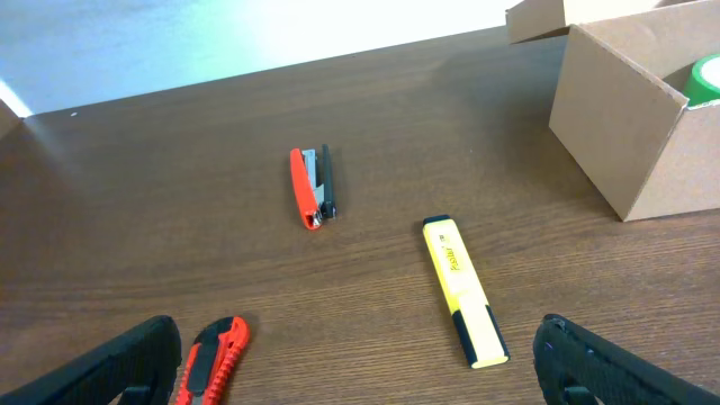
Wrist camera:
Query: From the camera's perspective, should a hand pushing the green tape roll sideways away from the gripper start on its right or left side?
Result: left
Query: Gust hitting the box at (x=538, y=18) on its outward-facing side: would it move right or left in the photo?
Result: left
